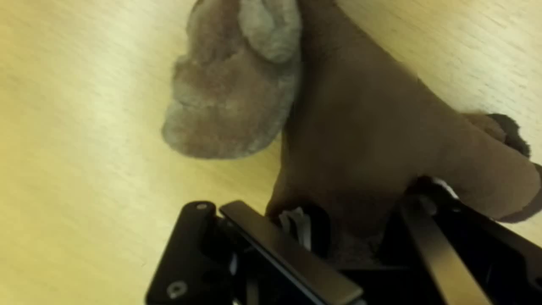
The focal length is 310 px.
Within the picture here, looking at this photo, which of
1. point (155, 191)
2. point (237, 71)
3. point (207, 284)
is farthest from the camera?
point (155, 191)

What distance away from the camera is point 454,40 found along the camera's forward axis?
0.536 ft

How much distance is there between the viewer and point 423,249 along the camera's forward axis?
0.312ft

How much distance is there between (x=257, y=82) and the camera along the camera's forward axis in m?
0.139

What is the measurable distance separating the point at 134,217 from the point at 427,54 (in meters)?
0.213

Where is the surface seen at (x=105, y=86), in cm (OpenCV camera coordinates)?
(-10.6, -4.3, 19.7)

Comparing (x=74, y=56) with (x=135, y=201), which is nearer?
(x=74, y=56)

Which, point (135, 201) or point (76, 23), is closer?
point (76, 23)

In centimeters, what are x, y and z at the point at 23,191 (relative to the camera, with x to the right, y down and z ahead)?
(-18.2, 2.8, 22.7)

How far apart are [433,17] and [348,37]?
2.10 inches

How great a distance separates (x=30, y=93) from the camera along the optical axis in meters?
0.205

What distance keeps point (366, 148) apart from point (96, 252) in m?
0.211

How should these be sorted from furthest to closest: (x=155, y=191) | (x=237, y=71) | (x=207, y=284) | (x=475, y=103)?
(x=155, y=191) > (x=475, y=103) > (x=237, y=71) > (x=207, y=284)

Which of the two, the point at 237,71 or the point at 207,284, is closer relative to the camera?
the point at 207,284

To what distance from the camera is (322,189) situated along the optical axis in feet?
0.489

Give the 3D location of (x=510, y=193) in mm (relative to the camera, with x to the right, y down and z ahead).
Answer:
(107, 18, 140)

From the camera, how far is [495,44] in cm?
16.1

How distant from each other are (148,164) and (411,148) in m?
0.160

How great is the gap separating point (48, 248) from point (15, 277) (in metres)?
0.046

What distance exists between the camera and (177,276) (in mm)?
84

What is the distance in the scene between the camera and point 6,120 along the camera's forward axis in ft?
0.699

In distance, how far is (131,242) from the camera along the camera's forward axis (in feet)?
0.740

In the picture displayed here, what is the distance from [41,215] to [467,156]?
0.905 ft
